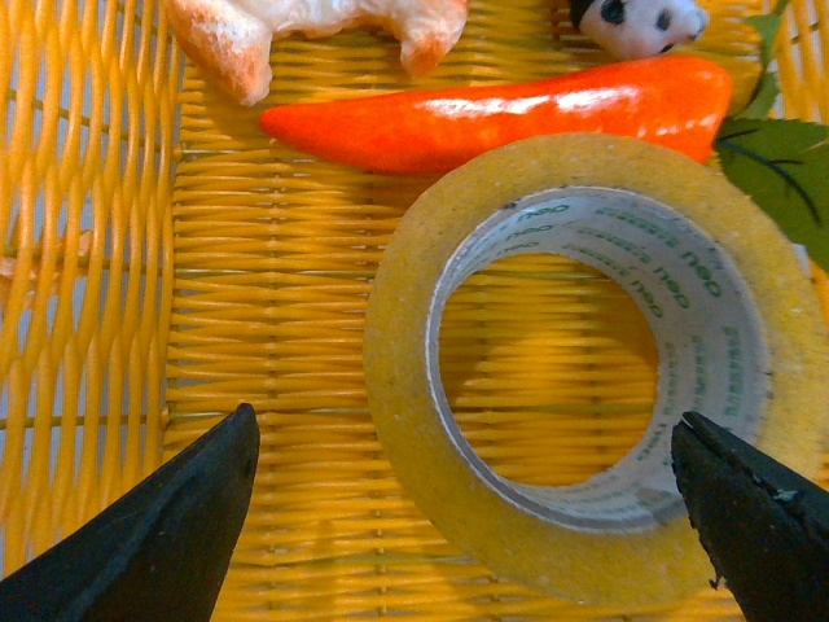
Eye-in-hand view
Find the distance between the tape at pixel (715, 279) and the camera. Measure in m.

0.128 m.

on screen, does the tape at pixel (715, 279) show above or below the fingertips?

Above.

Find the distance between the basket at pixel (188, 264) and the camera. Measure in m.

0.167 m.

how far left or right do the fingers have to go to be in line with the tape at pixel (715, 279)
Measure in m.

Right: 0.066 m.

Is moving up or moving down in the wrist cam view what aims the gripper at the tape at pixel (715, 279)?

Up.

